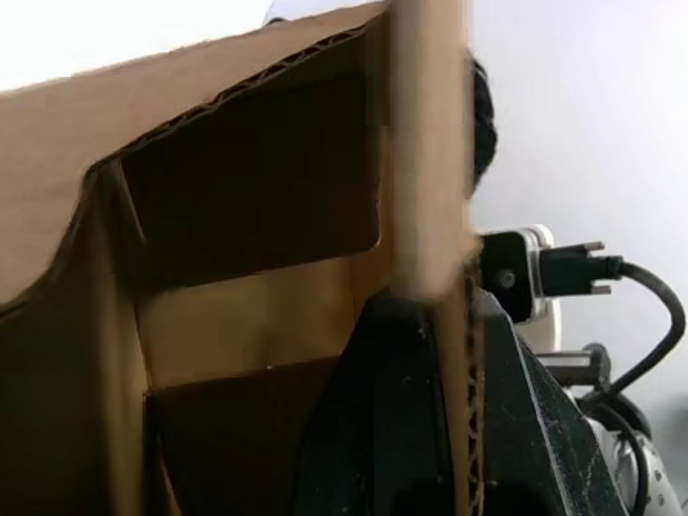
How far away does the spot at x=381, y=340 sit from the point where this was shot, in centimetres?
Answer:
around 7.4 centimetres
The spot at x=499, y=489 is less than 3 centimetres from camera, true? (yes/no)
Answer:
no
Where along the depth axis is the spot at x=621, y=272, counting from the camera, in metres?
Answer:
around 0.257 metres
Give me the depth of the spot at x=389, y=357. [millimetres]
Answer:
around 72 millimetres
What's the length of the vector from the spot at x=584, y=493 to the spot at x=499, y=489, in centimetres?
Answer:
around 0.9 centimetres
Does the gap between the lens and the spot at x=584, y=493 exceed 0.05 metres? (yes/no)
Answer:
yes
